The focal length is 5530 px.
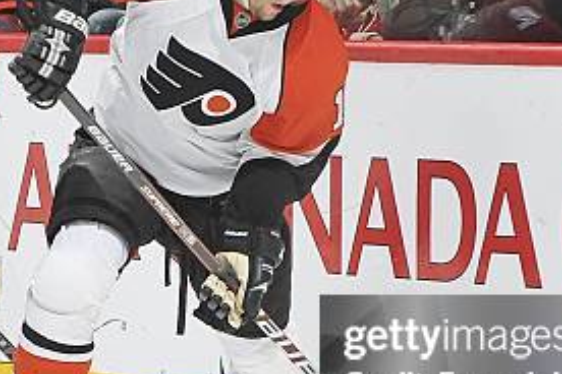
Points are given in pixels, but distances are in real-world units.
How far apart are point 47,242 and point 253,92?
1.13 metres

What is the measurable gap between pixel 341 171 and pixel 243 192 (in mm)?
883

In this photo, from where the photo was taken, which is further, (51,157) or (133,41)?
(51,157)

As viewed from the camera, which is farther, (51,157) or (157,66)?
(51,157)

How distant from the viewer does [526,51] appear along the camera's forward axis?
404 inches

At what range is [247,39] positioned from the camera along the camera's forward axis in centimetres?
988

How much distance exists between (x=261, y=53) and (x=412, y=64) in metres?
0.78

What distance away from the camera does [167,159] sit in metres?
10.2

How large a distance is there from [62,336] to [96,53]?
2.02m

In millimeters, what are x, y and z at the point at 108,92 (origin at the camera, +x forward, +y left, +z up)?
(10357, 322, 177)

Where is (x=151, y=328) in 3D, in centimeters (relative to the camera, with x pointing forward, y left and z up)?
(1162, 27, -30)

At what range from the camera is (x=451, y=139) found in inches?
411

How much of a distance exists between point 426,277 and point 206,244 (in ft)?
1.50

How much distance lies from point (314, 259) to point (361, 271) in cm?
19

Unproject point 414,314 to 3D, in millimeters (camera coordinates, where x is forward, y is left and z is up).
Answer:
(10620, -256, -244)

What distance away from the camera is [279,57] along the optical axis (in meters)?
9.90

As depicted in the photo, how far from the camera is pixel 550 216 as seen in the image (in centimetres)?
1016

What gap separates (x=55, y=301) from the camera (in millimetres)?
9862

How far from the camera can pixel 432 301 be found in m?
10.6

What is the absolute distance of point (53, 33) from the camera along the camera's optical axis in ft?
31.9

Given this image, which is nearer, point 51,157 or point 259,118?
point 259,118
